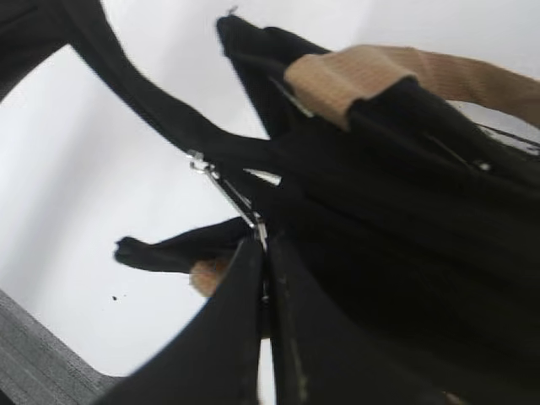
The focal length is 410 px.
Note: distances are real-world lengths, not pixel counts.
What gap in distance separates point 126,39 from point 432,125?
13.14 inches

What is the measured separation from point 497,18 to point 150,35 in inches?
11.07

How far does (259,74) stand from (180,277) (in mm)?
252

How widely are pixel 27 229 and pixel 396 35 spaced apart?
395mm

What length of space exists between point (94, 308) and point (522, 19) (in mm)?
420

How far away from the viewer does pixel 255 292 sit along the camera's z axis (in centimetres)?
8.9

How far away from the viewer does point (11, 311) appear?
437mm

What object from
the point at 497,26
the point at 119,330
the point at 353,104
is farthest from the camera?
the point at 119,330

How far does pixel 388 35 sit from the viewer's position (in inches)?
11.90

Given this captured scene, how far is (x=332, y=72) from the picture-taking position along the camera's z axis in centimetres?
14.2

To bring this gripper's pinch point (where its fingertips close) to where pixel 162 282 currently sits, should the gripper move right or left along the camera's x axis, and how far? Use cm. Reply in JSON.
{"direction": "left", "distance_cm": 9.6}

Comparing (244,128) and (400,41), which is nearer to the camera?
(400,41)

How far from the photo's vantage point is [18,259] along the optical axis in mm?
433

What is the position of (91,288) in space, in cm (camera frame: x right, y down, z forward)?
(-17.1, 9.6, 39.7)

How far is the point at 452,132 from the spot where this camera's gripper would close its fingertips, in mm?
78

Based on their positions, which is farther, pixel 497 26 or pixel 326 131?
pixel 497 26

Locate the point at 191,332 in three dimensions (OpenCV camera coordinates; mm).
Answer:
(-14, 26, 75)

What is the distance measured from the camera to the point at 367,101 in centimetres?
13.5

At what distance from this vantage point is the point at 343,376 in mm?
60

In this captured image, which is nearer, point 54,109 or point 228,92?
point 228,92

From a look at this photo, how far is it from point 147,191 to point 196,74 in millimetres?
113

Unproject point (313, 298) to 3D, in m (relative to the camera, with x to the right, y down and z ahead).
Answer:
(0.009, 0.023, 0.086)

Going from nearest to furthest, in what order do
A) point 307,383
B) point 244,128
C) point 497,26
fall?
point 307,383, point 497,26, point 244,128

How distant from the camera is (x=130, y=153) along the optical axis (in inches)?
15.14

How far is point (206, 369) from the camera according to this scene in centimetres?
6.3

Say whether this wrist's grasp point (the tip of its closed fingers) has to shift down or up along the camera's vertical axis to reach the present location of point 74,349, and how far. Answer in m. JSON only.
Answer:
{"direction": "down", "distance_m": 0.131}

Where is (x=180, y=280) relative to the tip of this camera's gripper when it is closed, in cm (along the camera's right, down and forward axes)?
(-7.8, 5.6, 24.0)
